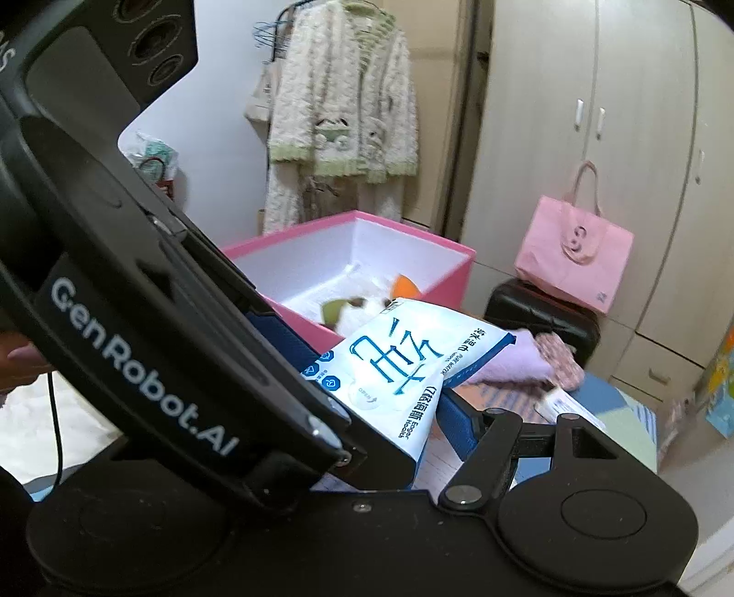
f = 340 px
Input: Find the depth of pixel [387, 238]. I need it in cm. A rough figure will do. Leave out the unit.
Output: 51
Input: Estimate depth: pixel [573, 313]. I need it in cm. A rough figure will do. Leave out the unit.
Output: 85
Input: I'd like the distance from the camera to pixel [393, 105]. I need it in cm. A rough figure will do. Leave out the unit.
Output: 104
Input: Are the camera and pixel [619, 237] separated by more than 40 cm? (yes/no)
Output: Yes.
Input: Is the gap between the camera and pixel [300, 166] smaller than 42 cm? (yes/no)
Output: No.
